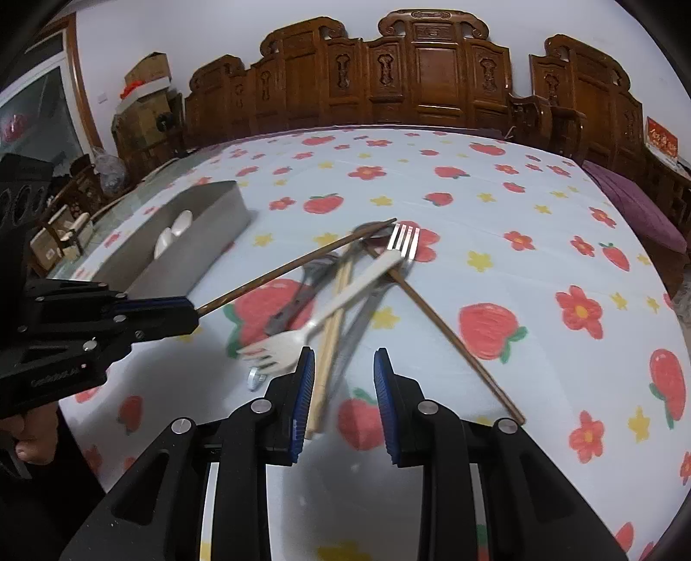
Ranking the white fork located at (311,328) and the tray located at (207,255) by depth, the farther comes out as the tray.
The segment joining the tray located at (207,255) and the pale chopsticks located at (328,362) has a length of 183 mm.
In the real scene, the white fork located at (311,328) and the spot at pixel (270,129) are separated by 1543 mm, point to point.
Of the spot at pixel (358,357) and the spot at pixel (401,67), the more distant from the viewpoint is the spot at pixel (401,67).
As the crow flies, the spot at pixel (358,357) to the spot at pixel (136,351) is 210 mm.
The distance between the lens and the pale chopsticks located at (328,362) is 165 mm.
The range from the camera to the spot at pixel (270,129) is 1309 mm.
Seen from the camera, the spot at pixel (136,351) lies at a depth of 193 mm.
